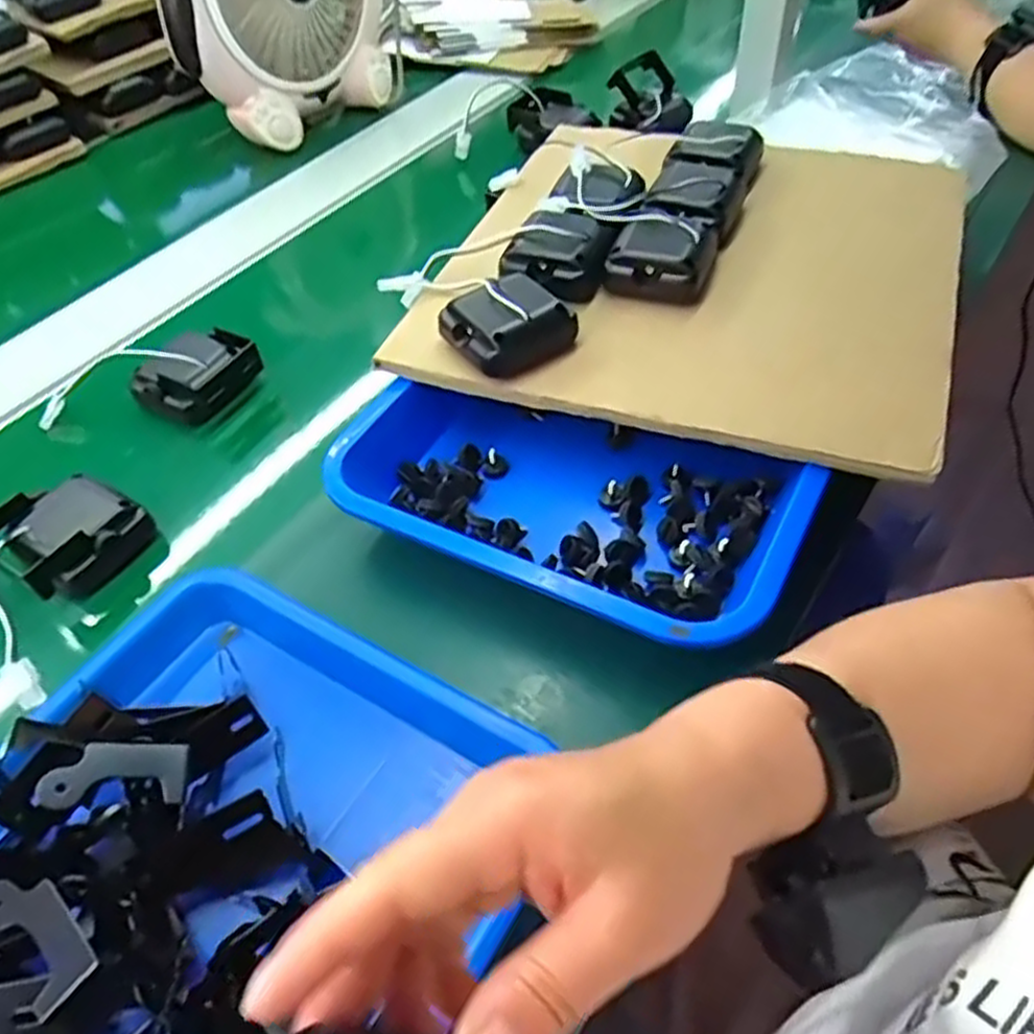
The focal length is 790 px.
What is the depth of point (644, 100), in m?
0.787
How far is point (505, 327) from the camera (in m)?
0.476
